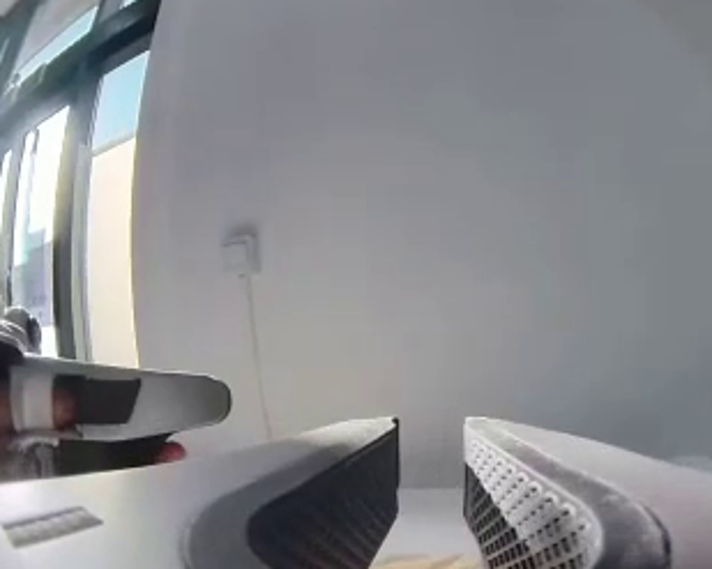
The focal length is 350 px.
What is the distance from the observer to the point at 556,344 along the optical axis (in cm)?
60.3

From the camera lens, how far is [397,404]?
705 millimetres

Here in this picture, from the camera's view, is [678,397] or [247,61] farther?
[247,61]

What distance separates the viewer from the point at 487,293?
650 mm

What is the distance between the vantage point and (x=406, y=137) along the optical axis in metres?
0.708

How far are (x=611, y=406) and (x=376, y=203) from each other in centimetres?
64.9

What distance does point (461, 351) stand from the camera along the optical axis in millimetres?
665

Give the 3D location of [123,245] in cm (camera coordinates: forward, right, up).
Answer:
(142.0, -100.6, 14.8)

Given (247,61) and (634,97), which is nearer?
(634,97)

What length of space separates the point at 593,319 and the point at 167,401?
0.689 meters

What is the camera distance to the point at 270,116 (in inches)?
32.34

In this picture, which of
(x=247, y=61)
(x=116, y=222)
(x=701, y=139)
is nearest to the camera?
(x=701, y=139)

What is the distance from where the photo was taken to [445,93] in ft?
2.232

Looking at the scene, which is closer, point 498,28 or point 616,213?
point 616,213

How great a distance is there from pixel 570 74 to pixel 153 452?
0.897 m

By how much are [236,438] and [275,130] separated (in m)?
0.752

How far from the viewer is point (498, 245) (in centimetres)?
64.4

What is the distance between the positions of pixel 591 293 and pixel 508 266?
0.587 feet

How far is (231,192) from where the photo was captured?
853 millimetres

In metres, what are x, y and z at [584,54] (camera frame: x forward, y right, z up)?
(0.575, 0.497, 0.528)

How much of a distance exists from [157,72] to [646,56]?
1.397 m

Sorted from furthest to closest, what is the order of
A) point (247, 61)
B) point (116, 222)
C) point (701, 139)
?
1. point (116, 222)
2. point (247, 61)
3. point (701, 139)

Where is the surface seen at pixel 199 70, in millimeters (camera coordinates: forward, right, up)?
(911, -488, 609)
